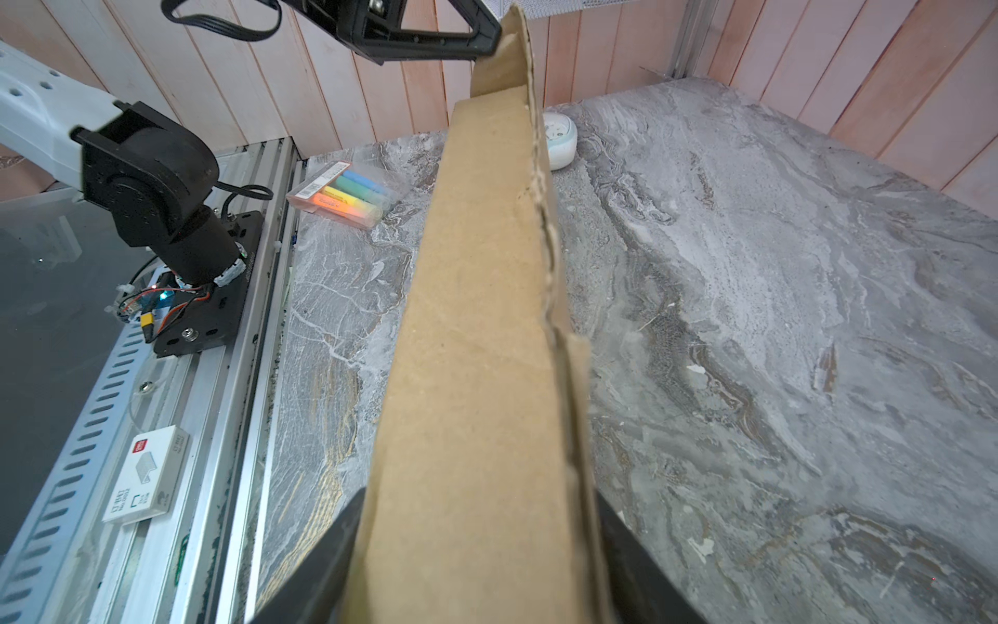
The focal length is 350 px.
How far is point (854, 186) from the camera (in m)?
0.397
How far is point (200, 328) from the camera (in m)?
0.329
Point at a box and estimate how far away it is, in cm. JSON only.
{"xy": [154, 460], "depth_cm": 24.9}
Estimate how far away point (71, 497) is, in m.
0.249
